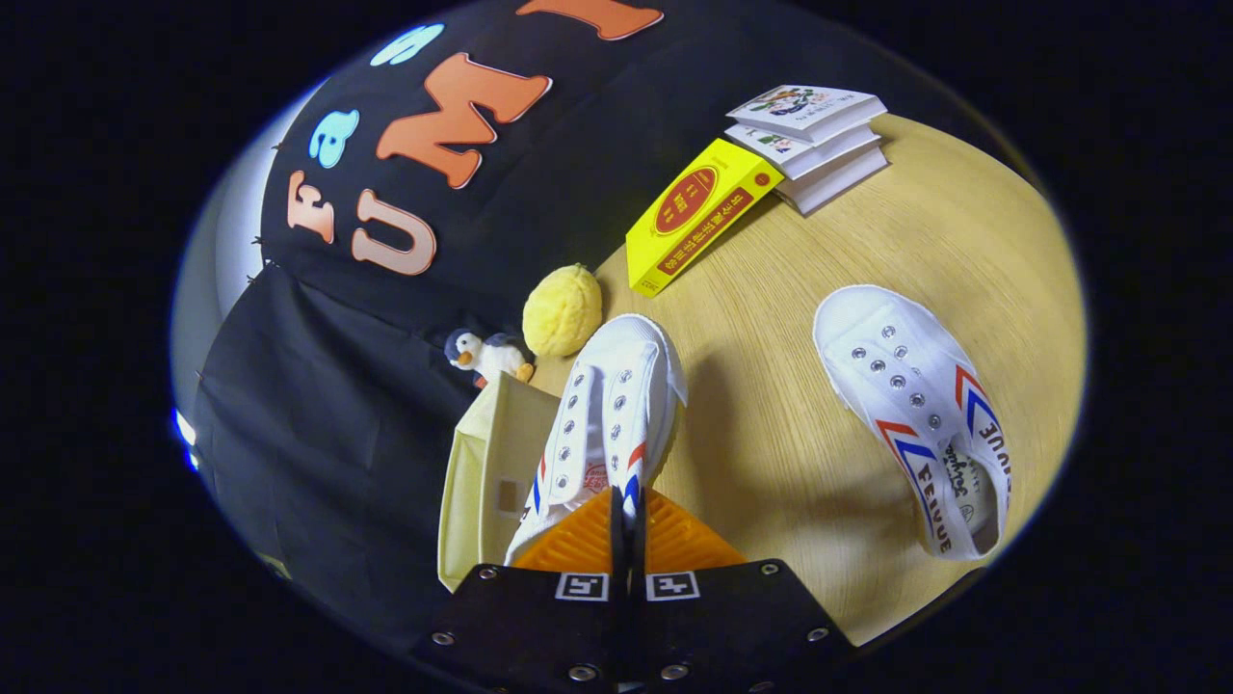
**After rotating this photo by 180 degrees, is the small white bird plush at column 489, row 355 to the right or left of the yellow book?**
right

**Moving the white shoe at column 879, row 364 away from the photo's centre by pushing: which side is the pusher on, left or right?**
left

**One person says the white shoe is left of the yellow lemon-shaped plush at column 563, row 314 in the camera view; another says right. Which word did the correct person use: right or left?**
right

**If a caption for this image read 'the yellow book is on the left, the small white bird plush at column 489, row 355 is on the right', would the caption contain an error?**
yes

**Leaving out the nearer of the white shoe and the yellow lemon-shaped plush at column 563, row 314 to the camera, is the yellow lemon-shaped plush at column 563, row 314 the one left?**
yes

